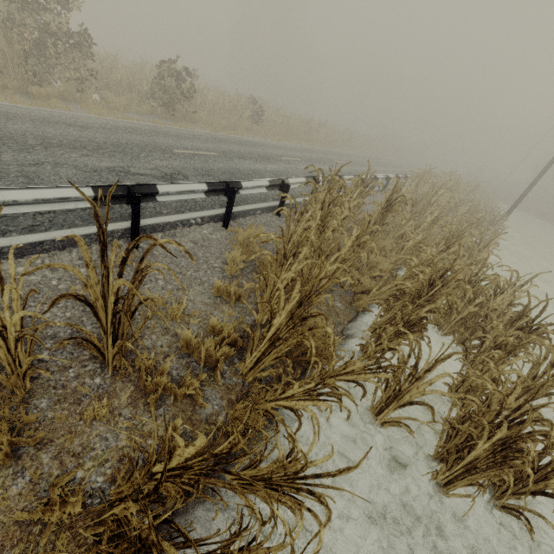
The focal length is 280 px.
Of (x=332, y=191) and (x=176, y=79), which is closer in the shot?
(x=332, y=191)

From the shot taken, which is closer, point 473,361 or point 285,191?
point 473,361

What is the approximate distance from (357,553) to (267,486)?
132 centimetres

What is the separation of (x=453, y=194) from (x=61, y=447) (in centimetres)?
1500

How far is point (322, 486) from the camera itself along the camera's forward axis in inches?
73.5

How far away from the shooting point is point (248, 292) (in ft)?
14.6

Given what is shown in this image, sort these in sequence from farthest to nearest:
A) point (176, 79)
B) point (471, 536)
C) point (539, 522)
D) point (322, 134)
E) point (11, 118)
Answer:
point (322, 134)
point (176, 79)
point (11, 118)
point (539, 522)
point (471, 536)

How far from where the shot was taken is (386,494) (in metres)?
3.13

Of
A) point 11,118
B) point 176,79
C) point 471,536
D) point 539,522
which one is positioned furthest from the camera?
point 176,79

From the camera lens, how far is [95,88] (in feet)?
40.1

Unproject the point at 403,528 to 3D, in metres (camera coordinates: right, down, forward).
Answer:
(1.34, 2.65, 2.92)

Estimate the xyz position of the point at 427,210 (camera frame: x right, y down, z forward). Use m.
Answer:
(5.82, -2.56, 10.73)

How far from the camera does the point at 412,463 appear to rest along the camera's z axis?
354 centimetres

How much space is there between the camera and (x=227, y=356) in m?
3.21

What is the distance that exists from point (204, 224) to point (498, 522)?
6327 millimetres

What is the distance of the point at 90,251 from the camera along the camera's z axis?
161 inches

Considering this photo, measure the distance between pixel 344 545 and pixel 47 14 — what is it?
54.2 feet

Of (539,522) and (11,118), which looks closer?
(539,522)

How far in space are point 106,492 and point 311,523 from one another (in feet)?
6.23

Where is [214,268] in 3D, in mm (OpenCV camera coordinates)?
(-1080, -141, 4766)

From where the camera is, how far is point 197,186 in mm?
5164

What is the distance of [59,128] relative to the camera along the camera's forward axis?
7.23 meters
